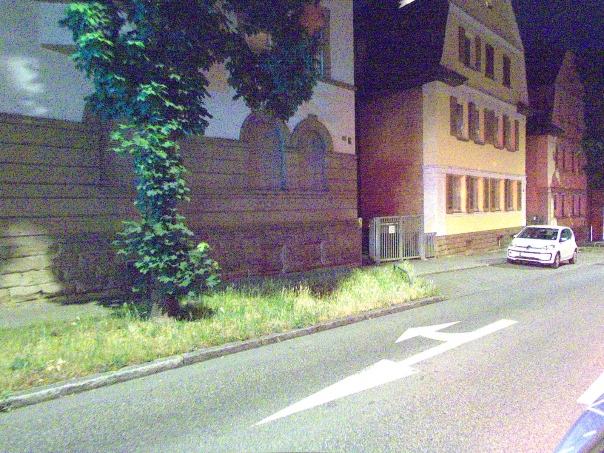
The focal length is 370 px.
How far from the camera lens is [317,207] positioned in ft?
34.3

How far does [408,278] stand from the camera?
8245 mm

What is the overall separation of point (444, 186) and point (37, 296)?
533 inches

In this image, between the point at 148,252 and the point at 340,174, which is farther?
the point at 340,174

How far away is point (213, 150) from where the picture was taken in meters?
8.30

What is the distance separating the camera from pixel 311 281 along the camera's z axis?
7.74 m

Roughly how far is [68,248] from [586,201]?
34.0m

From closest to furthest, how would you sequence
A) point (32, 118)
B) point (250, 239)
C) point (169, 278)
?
1. point (169, 278)
2. point (32, 118)
3. point (250, 239)

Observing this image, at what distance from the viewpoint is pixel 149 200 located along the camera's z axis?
4805 mm

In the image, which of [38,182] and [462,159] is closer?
[38,182]

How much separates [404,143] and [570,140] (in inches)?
673

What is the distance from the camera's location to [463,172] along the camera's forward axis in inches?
628

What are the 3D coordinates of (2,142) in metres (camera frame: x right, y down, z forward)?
(-4.76, -1.28, 5.90)

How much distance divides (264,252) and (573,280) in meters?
8.37

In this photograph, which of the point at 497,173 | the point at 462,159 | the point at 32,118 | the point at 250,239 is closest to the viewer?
the point at 32,118

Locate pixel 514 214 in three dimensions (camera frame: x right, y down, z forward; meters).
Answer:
(11.03, -0.57, 19.56)

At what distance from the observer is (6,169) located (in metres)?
5.93

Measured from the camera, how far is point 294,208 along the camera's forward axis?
390 inches

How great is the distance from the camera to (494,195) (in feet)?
58.4

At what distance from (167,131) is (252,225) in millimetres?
4452

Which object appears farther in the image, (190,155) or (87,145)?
(190,155)

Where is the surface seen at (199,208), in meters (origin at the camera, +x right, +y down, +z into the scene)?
(-2.22, -0.37, 8.10)

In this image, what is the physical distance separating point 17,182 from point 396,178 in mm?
13337
